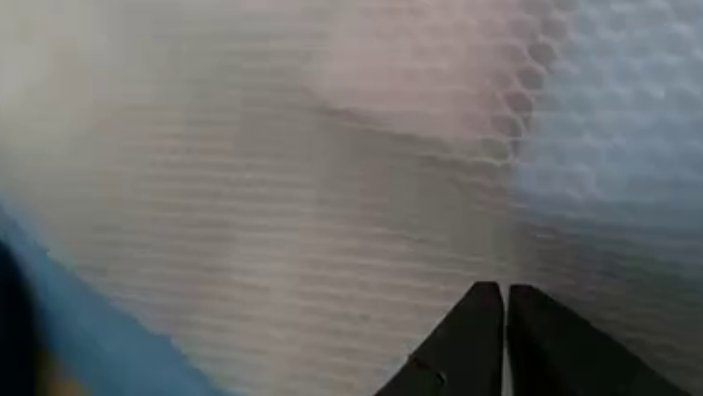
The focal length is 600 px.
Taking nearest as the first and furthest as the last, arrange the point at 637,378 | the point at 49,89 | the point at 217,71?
the point at 637,378 → the point at 217,71 → the point at 49,89

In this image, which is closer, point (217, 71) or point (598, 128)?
point (598, 128)

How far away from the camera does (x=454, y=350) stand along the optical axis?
7.5cm

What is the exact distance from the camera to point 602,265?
0.318ft

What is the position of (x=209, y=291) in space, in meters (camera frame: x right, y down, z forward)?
(-0.032, 0.022, 0.147)

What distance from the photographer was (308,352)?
0.13 m

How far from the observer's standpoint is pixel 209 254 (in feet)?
0.48

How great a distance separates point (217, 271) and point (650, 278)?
0.315 feet

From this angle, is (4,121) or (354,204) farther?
(4,121)

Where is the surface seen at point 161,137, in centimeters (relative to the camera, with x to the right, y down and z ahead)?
(-4.6, -1.5, 15.8)

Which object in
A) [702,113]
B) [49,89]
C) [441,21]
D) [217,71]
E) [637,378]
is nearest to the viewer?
[637,378]

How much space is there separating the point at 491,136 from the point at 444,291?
0.03 metres

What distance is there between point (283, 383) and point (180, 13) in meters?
0.09

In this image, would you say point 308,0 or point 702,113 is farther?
point 308,0

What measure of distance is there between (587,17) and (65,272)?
0.15 meters

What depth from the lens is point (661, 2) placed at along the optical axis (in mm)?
94

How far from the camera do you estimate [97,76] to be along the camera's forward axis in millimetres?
175

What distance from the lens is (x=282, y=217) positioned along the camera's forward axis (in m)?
0.14

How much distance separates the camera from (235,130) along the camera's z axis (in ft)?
0.47

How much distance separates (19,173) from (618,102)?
0.547 feet

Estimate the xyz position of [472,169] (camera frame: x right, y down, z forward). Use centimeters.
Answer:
(2.3, -0.5, 11.1)

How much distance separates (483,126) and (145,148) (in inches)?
3.58

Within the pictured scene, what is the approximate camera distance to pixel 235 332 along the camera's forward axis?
5.57 inches
